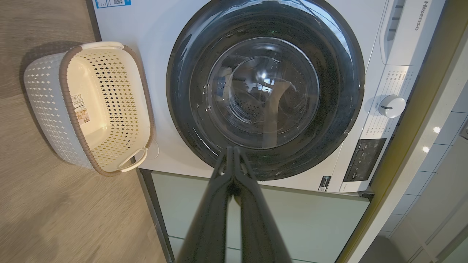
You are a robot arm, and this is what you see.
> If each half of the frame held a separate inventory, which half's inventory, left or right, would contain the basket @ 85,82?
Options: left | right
left
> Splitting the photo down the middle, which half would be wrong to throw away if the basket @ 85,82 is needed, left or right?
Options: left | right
left
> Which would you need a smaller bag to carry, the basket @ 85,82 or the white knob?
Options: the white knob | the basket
the white knob
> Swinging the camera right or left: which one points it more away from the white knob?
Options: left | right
left
